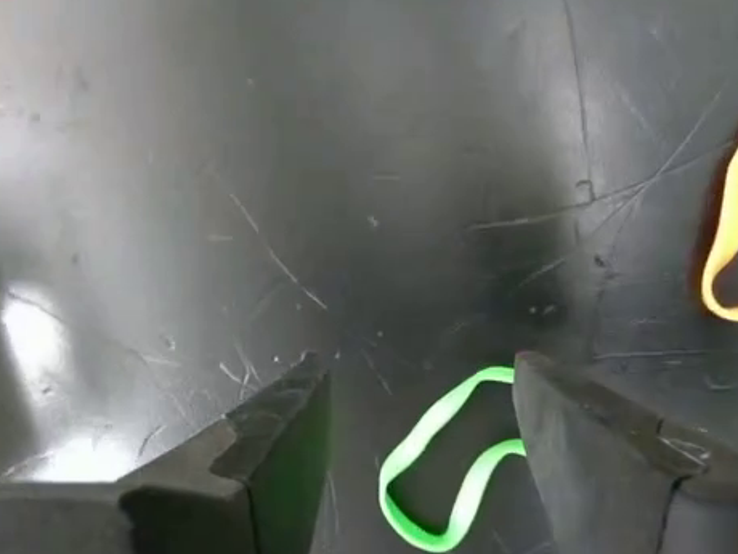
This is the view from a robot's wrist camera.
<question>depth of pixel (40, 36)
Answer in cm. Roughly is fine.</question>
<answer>I'd estimate 15 cm.</answer>
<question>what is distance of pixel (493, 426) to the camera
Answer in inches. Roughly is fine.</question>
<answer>5 in, roughly.</answer>
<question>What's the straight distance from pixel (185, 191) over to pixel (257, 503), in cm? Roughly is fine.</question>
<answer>Roughly 11 cm in a straight line.</answer>
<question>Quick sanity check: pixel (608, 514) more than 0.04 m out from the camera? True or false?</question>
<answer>True.</answer>
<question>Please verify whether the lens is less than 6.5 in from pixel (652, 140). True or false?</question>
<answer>True.</answer>
